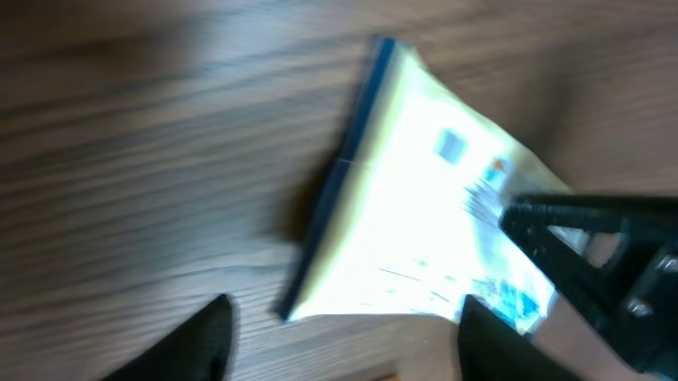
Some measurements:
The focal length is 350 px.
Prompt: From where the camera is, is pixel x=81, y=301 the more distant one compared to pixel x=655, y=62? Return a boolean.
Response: False

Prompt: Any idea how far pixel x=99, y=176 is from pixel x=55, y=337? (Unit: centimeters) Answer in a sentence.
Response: The real-world distance between pixel x=99, y=176 and pixel x=55, y=337 is approximately 8 cm.

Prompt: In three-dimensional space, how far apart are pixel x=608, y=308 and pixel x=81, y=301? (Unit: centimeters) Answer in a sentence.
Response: A string stretched from pixel x=608, y=308 to pixel x=81, y=301 would measure 23 cm.

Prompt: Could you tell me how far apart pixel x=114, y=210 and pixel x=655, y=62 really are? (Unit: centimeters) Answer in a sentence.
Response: From pixel x=114, y=210 to pixel x=655, y=62 it is 35 cm.

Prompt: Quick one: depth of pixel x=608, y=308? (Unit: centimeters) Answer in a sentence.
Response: The camera sees pixel x=608, y=308 at a depth of 14 cm.

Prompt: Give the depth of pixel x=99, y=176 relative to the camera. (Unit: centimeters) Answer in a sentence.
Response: The z-distance from the camera to pixel x=99, y=176 is 14 cm.

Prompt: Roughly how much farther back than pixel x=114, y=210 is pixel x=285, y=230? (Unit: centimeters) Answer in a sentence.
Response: The distance from the camera to pixel x=285, y=230 minus the distance to pixel x=114, y=210 comes out to 4 cm.

